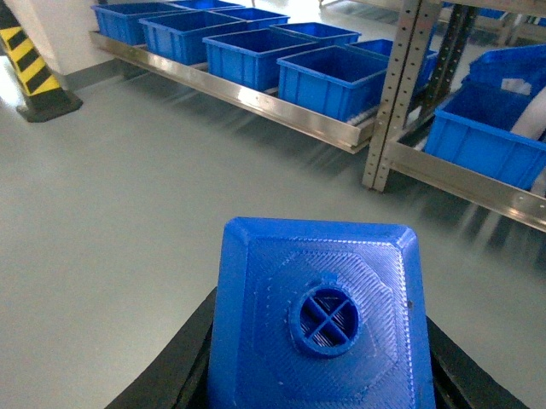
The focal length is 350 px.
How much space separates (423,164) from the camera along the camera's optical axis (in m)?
1.20

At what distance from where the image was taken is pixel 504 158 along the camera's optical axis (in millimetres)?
1043

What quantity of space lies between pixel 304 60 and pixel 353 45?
1.582 feet

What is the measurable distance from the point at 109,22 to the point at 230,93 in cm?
98.7

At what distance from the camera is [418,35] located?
109.3cm

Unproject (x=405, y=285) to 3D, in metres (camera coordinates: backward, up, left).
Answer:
(-0.071, -0.015, -0.026)

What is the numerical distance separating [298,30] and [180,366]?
7.842 feet

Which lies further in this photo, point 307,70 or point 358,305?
point 307,70

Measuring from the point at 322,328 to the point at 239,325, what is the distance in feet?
0.05

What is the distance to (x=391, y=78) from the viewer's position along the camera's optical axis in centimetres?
122.7

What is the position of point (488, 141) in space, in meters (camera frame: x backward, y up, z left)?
(-1.048, 0.219, -0.637)

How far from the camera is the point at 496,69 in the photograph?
4.596ft

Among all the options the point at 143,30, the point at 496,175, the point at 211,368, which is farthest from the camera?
the point at 143,30

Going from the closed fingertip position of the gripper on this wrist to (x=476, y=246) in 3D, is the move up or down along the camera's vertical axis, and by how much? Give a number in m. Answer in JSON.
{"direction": "down", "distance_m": 0.111}

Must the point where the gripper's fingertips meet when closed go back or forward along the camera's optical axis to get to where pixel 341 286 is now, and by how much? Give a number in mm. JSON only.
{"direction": "back", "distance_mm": 32}

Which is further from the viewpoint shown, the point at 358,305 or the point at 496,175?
the point at 496,175

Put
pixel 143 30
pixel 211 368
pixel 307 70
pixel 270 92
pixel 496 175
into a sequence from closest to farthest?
1. pixel 211 368
2. pixel 496 175
3. pixel 307 70
4. pixel 270 92
5. pixel 143 30

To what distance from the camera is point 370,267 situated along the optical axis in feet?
0.23

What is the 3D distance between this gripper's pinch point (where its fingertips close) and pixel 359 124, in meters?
1.35

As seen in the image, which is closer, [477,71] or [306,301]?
[306,301]

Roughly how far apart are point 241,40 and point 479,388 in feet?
6.36

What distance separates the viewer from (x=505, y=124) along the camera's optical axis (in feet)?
4.57

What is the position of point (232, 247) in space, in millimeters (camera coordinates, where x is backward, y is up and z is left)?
(-72, -7, 10)

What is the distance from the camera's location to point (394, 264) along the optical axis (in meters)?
0.07

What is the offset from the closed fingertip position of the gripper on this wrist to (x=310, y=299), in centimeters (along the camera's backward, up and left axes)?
(3.4, 0.6, 0.3)

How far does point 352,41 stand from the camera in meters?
2.05
